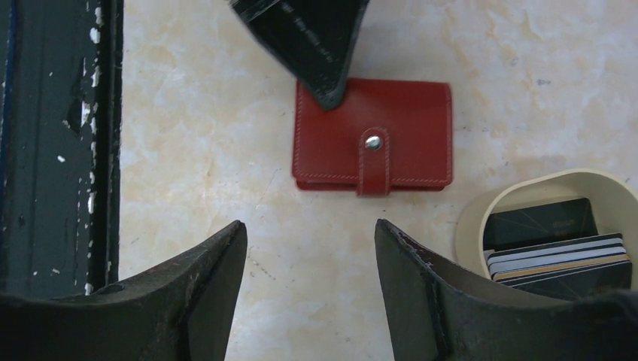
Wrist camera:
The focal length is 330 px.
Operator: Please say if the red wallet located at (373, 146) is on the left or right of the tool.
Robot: Hmm, right.
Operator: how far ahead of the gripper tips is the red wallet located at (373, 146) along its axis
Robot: Around 7.1 centimeters forward.
